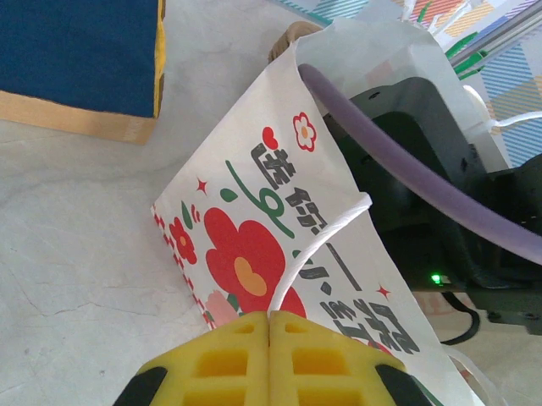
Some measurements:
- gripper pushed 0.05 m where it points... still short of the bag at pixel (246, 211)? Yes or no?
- Yes.
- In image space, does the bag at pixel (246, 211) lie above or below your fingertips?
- Above.
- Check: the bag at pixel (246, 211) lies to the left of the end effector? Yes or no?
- Yes.
